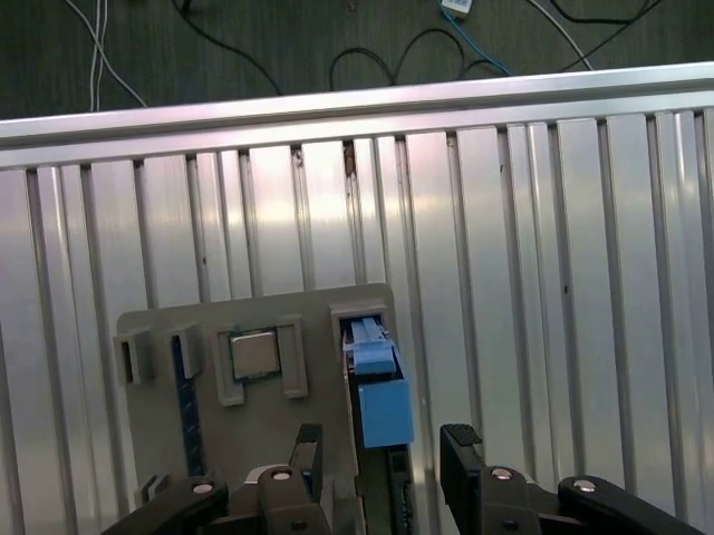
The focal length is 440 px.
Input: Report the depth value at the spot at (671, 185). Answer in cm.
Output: 34.7 cm
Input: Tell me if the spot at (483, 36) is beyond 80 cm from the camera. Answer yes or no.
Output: yes
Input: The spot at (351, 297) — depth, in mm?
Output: 331 mm
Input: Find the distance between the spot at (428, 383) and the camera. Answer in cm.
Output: 34.4 cm
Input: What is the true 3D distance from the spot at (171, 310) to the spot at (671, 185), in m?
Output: 0.400 m
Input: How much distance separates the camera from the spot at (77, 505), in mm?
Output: 336 mm
